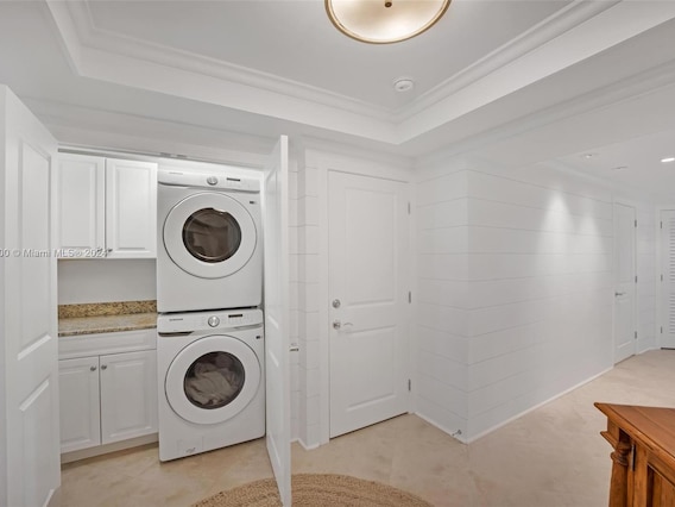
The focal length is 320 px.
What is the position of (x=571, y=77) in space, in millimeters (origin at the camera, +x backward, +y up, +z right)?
(-1502, 807, 1077)

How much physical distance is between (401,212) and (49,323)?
2368 millimetres

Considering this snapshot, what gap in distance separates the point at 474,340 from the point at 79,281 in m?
3.08

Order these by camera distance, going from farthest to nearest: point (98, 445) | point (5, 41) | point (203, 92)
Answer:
point (98, 445) > point (203, 92) > point (5, 41)

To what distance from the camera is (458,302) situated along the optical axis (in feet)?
7.99

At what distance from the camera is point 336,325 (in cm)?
242

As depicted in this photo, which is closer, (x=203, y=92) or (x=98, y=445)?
(x=203, y=92)

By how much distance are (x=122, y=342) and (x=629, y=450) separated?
2.69m

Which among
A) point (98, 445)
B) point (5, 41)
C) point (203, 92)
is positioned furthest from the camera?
point (98, 445)

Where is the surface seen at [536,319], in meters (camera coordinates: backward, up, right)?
(-2.90, -0.59, 1.77)

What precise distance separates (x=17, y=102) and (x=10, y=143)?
0.19m

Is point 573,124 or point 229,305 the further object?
point 229,305

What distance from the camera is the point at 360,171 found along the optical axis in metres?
2.51

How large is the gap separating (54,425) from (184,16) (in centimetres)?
204

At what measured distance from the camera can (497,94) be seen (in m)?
1.71

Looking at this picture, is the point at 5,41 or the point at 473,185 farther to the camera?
the point at 473,185

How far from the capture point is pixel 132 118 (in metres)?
1.95

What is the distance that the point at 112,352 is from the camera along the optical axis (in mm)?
2156

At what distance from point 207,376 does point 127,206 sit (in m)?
1.33

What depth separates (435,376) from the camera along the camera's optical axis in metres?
2.64

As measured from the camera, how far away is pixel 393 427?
2565 mm

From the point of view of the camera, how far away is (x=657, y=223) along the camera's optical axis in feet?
15.8

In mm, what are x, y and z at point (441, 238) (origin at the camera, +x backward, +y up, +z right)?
(-2572, 117, 824)
